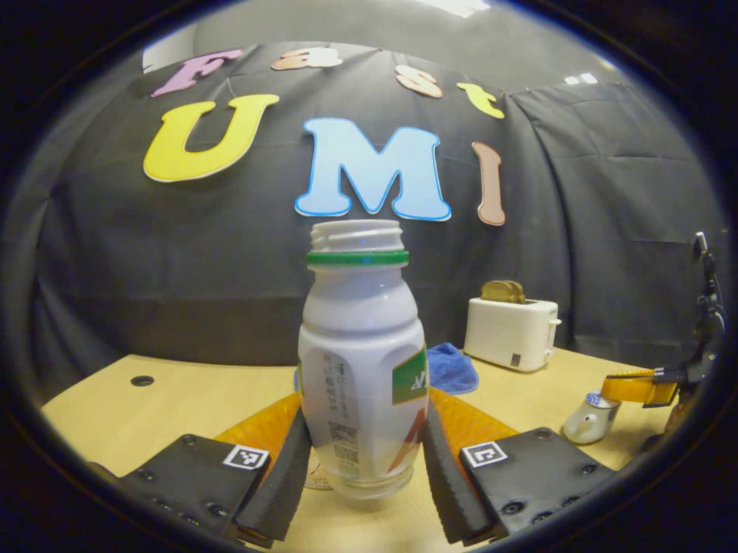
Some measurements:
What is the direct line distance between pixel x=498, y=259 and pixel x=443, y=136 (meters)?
Approximately 0.437 m.
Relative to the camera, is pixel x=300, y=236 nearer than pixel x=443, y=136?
Yes
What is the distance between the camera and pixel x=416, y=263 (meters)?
That's 0.541 m.
